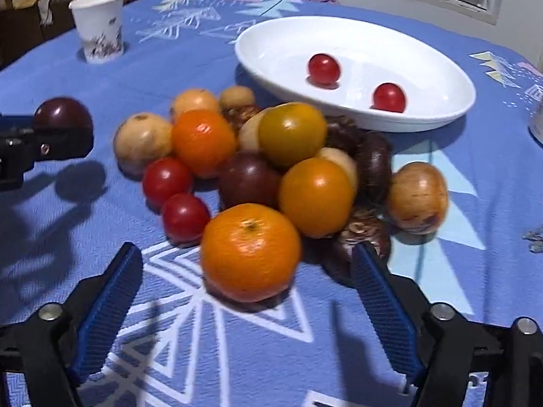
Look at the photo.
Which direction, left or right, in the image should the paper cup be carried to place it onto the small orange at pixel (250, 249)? right
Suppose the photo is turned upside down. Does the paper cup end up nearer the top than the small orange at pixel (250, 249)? no
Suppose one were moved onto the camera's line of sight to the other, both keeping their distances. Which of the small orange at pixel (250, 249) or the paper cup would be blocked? the paper cup
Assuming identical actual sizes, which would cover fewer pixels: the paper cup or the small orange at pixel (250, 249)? the paper cup
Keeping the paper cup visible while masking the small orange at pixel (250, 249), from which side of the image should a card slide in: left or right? right
